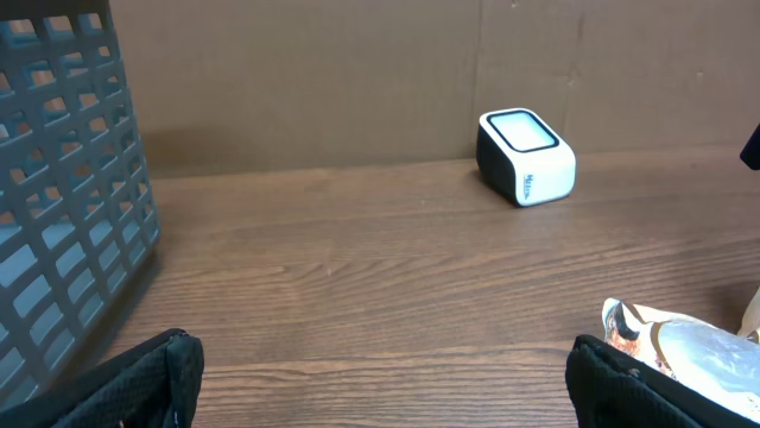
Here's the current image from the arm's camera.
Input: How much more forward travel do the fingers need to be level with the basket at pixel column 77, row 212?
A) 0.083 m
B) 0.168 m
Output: B
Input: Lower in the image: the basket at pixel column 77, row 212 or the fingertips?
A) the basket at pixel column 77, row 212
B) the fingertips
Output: B
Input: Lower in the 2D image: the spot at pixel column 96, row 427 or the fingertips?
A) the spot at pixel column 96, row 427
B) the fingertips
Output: A
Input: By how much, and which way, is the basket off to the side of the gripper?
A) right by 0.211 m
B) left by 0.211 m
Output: B
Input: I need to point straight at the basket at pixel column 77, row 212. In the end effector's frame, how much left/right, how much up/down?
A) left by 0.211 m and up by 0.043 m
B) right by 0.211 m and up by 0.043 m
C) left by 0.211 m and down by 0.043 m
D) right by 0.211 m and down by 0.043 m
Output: C
